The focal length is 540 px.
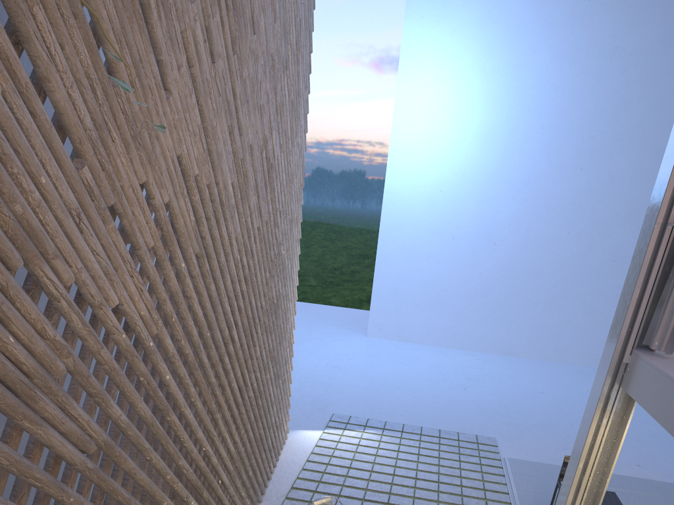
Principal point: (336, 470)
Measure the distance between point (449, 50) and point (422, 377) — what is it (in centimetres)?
425

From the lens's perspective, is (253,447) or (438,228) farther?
(438,228)

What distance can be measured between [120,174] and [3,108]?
1.28 ft

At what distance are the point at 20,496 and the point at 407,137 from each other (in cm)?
806

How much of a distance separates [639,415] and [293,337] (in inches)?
169

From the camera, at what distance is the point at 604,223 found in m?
7.46

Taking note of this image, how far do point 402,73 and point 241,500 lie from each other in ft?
22.5

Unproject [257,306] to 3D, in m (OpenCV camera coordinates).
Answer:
(-0.41, -0.84, 2.77)

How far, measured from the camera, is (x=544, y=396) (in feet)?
21.5

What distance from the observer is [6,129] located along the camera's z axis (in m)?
0.79

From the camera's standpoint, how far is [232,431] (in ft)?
8.23

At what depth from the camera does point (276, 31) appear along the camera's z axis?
243cm

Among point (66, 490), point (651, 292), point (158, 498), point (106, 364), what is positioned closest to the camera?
point (66, 490)

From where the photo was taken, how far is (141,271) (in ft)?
4.86

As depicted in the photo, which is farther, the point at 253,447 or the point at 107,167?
the point at 253,447

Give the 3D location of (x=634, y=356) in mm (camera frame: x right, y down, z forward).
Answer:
(1242, -474, 2263)

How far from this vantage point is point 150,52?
3.99ft

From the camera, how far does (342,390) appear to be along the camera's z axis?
601 centimetres

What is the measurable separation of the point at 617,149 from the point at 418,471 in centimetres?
588

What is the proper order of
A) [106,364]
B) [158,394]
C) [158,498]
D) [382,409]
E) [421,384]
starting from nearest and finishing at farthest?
1. [106,364]
2. [158,394]
3. [158,498]
4. [382,409]
5. [421,384]

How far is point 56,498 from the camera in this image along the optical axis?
1.06m

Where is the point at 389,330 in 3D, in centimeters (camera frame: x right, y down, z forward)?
(84, -221, 857)

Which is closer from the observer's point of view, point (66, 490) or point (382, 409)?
point (66, 490)
